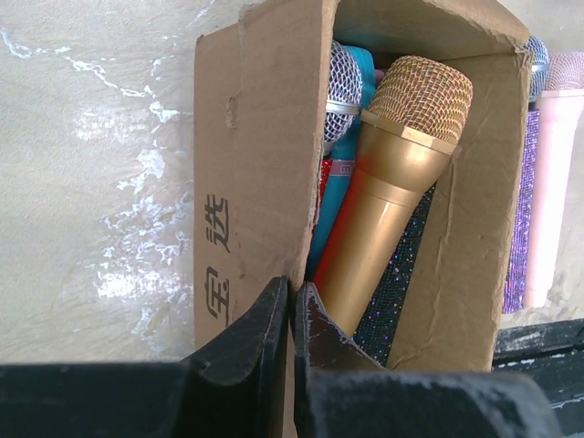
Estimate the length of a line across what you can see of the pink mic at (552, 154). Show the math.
Physical size ≈ 22.0 cm
Endpoints: (524, 298), (572, 52)
Size in the image = √((572 - 524)² + (298 - 52)²) = 251 px
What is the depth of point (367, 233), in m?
0.195
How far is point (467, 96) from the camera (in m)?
0.191
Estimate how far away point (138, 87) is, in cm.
25.7
